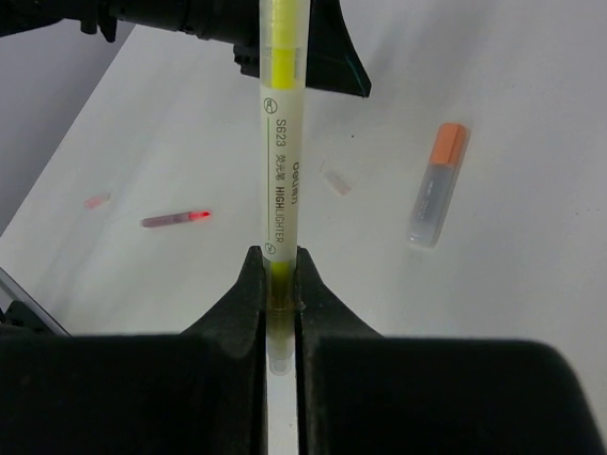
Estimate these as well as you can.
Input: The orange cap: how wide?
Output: 1 in.
